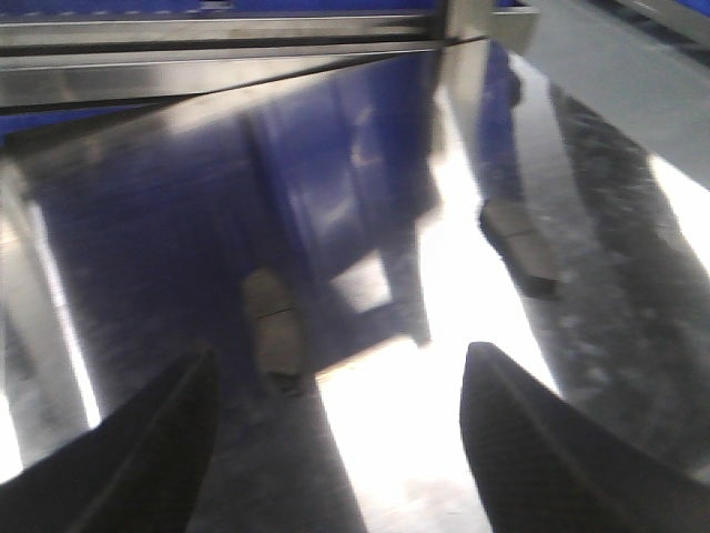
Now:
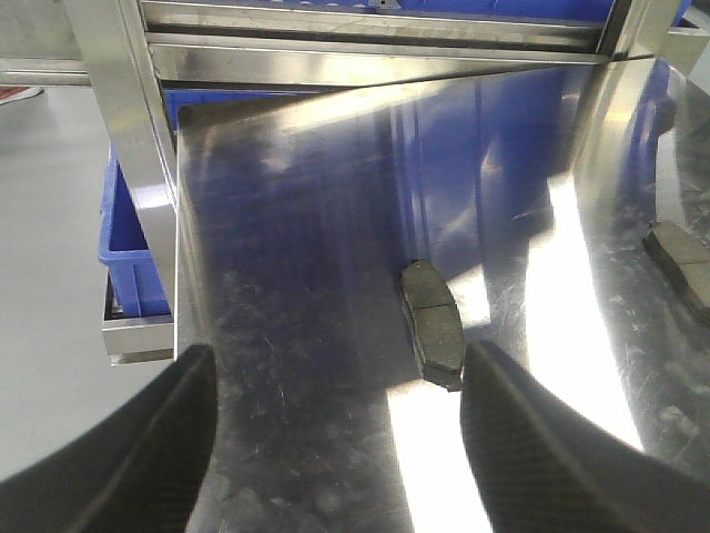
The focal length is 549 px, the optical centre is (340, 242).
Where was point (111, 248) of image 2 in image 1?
out of view
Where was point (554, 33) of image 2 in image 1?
[388, 23]
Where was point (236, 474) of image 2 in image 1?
hidden
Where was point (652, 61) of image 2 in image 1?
[485, 43]
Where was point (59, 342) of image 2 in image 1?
out of view
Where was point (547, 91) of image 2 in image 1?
[387, 81]
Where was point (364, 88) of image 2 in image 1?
[205, 95]
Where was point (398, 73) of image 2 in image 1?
[239, 77]
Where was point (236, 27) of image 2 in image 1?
[54, 44]
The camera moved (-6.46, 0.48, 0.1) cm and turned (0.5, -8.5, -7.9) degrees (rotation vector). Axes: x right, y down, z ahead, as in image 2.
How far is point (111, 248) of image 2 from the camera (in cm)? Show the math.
Match in image 1: out of view, so can't triangulate
Depth by eye ~ 87.0 cm
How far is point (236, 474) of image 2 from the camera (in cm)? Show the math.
Match in image 1: hidden, so can't triangulate
Depth by eye ~ 32.8 cm
